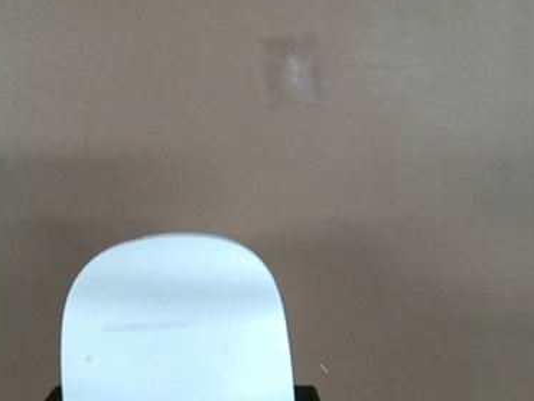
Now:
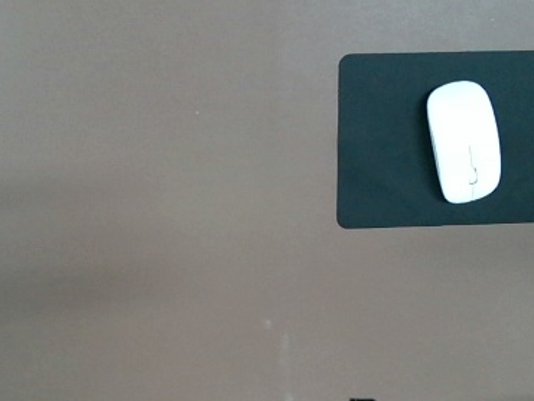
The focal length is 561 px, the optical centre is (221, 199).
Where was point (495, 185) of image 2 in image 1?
out of view
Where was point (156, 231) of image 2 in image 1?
out of view
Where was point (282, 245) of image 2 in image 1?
out of view
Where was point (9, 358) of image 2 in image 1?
out of view
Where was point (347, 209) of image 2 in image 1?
out of view
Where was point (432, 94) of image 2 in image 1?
out of view
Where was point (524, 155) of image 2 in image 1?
out of view
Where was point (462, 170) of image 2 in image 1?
out of view
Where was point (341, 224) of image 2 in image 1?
out of view
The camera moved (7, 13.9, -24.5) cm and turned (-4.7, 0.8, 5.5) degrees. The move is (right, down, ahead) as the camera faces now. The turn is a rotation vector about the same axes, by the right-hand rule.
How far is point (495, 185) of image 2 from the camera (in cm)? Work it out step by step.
In image 1: out of view, so can't triangulate
Depth by eye ≈ 52.3 cm
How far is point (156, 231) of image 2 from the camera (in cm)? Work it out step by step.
In image 1: out of view, so can't triangulate
Depth by eye ≈ 53.5 cm
